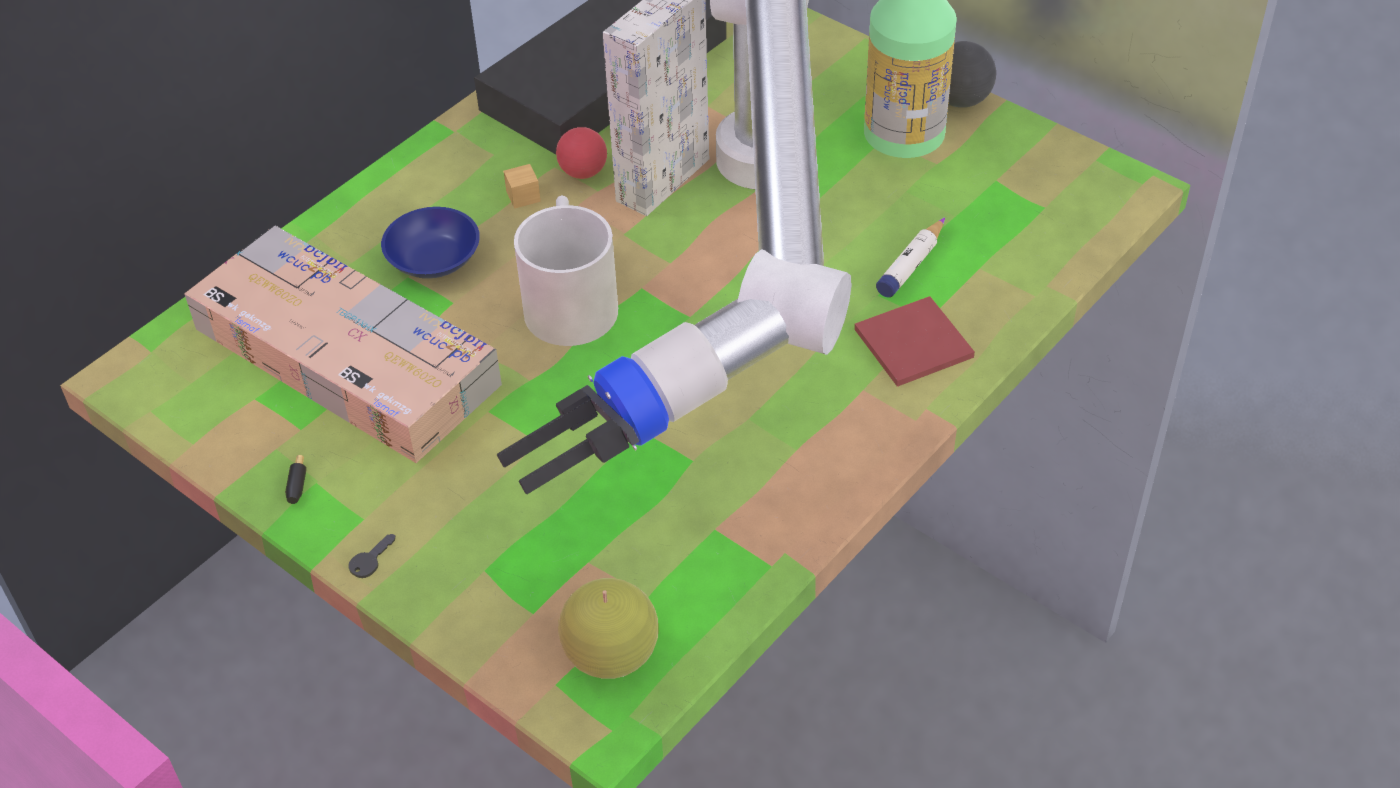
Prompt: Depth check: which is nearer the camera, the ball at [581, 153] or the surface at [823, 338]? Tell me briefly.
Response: The surface at [823, 338] is closer.

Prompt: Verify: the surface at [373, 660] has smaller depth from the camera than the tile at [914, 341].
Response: no

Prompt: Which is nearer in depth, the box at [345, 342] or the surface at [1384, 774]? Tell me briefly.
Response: the box at [345, 342]

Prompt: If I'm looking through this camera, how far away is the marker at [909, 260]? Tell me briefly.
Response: Maybe 4.7 ft.

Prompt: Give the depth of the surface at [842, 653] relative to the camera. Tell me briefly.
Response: Depth: 6.7 ft.

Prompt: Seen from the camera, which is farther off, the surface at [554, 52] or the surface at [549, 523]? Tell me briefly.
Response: The surface at [554, 52] is deeper.

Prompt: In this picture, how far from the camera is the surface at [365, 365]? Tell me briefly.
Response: I'd say 4.4 ft.

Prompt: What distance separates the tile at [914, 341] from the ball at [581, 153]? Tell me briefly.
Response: Looks like 1.1 ft.

